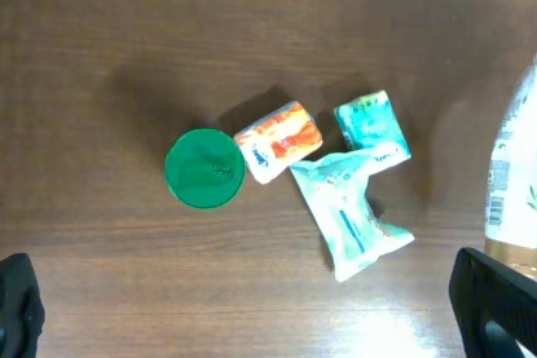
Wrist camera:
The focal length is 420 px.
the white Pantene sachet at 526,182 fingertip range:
0.365 meters
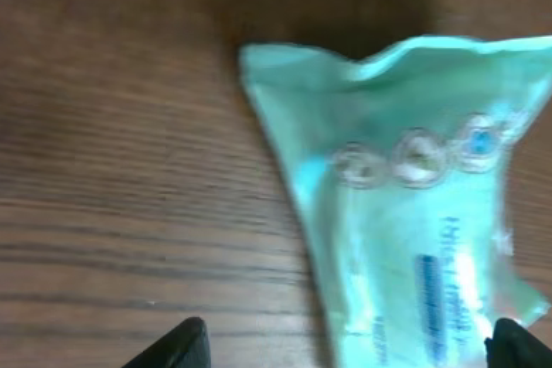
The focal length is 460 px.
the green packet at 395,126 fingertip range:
0.055 meters
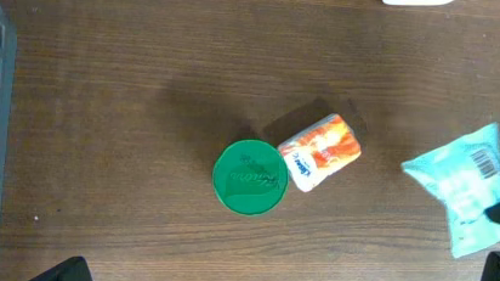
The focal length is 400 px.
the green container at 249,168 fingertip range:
0.247 meters
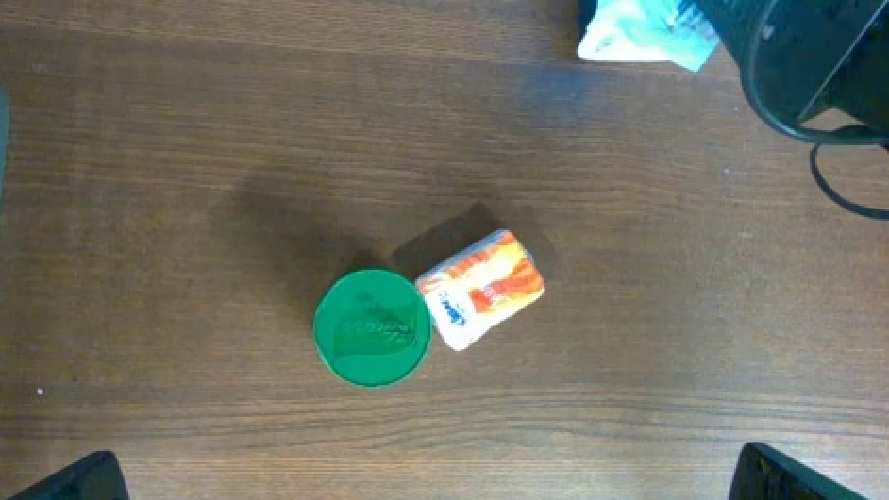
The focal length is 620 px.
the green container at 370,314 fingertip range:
0.247 meters
